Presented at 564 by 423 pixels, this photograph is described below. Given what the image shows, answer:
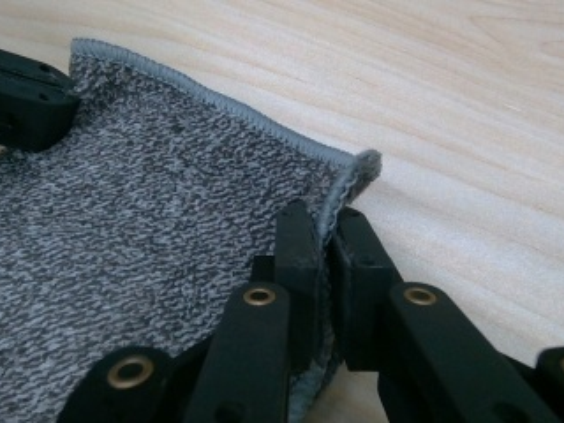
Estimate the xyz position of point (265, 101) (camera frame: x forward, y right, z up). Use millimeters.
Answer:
(139, -6, 40)

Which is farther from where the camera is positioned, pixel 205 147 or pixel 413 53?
pixel 413 53

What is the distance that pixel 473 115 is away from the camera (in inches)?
5.04

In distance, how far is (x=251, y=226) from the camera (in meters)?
0.096

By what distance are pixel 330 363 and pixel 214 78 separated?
0.362ft

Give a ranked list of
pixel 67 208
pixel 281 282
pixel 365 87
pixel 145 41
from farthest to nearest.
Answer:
1. pixel 145 41
2. pixel 365 87
3. pixel 67 208
4. pixel 281 282

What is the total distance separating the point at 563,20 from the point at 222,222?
0.479ft

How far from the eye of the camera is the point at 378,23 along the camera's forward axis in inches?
5.83

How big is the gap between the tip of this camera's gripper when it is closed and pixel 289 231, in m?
0.031

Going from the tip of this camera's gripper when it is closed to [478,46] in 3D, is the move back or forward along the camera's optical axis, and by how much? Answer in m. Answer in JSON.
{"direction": "forward", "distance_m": 0.027}

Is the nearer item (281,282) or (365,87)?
(281,282)

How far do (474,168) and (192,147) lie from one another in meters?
0.087

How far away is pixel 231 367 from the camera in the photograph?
0.175 feet

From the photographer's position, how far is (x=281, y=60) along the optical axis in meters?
0.146

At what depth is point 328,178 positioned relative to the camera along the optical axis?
0.098 m

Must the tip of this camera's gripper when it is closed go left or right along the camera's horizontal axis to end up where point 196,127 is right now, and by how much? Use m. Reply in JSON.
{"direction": "left", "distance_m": 0.035}

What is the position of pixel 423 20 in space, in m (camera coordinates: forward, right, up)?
(0.147, 0.055, 0.074)

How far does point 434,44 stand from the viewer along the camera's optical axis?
0.141 meters

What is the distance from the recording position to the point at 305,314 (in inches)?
2.84

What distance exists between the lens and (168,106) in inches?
4.77

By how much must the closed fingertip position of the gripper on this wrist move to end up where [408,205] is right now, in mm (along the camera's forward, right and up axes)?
(6, 30, 8)

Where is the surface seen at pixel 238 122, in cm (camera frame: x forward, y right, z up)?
(11.4, -1.3, 2.6)

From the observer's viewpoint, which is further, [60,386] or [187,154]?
[187,154]

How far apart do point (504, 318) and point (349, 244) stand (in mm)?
57

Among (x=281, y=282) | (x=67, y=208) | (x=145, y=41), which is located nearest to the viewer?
(x=281, y=282)

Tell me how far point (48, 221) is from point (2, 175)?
30mm

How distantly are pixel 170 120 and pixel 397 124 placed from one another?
0.244 feet
